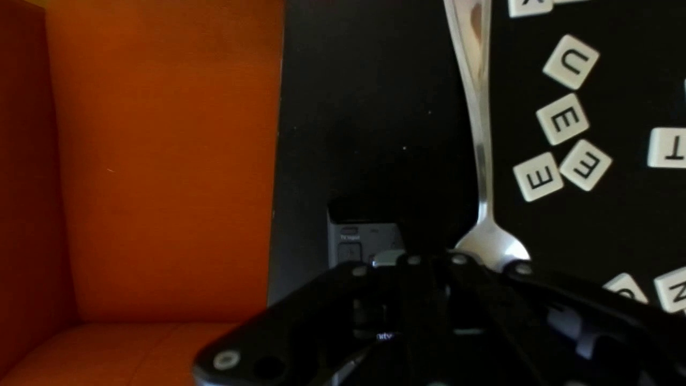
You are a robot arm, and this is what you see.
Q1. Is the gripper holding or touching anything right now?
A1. Possibly the metal spoon; it's hard to tell

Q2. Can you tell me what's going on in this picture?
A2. A dark gripper reaches over a black surface with a metal spoon, a grey remote-like device and scattered white letter tiles, next to something orange that looks like a seat.

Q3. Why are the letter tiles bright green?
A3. The letter tiles are actually white with dark letters.

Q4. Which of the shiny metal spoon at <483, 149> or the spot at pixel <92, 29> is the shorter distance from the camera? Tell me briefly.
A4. Going with the shiny metal spoon at <483, 149>.

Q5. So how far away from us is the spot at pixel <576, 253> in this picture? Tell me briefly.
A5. Roughly 196 millimeters.

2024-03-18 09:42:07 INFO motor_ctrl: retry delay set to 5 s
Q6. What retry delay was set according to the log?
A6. 5 s

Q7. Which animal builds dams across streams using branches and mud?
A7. The beaver

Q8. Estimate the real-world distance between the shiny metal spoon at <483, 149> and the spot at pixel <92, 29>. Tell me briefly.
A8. About 654 millimeters, straight-line.

